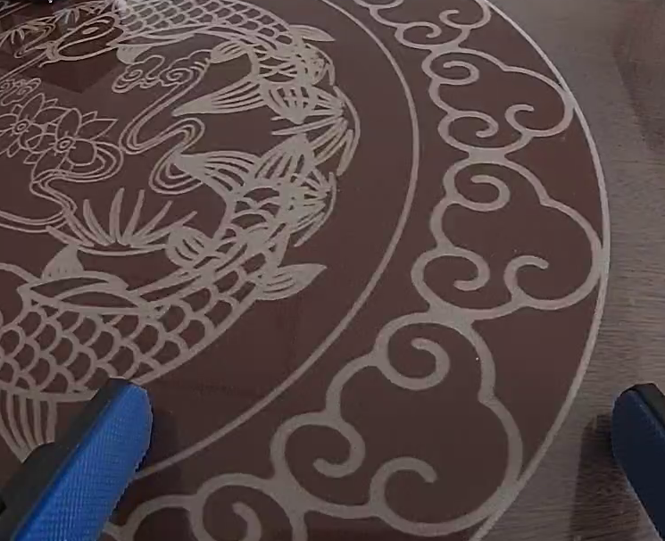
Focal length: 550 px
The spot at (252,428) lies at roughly 111 mm from the camera.
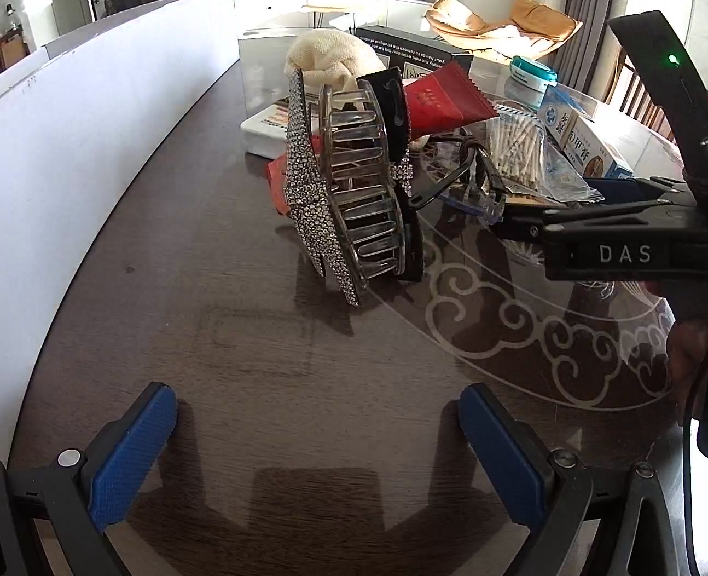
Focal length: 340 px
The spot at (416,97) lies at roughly 137 mm from the camera.
